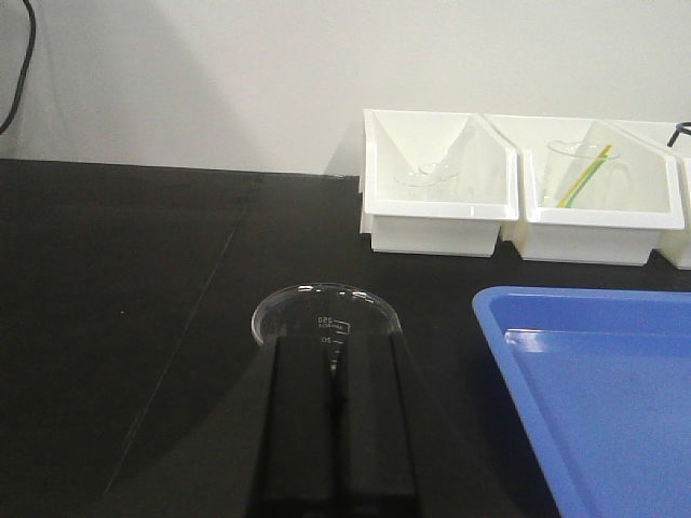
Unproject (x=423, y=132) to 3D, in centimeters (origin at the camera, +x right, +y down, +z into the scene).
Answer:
(12.2, -14.1, 71.7)

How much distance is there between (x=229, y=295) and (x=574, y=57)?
1.883 feet

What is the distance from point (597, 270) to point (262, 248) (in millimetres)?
348

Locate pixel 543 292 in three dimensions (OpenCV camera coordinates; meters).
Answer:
(0.172, 0.046, 0.439)

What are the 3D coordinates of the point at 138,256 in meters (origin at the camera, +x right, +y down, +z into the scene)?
(-0.200, 0.020, 0.548)

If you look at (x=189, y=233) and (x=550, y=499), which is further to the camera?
(x=189, y=233)

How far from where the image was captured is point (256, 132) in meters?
0.790

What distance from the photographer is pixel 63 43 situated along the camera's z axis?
0.745m

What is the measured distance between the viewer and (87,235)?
1.925 feet

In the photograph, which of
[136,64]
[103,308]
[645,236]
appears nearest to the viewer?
[103,308]

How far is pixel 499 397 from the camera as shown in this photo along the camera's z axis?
371mm

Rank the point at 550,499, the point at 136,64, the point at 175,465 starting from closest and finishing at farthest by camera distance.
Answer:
the point at 175,465 → the point at 550,499 → the point at 136,64

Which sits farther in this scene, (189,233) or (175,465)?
(189,233)

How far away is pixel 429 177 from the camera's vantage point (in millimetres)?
719

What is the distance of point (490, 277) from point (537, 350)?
0.116 metres

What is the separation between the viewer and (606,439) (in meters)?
0.339

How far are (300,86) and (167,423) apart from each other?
538 mm

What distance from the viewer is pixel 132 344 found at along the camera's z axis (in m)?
0.414

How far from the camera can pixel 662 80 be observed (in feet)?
2.421

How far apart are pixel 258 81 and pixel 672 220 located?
53.7cm

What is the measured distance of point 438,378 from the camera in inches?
15.25

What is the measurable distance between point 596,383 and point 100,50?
72.8cm

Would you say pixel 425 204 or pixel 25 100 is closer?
pixel 425 204
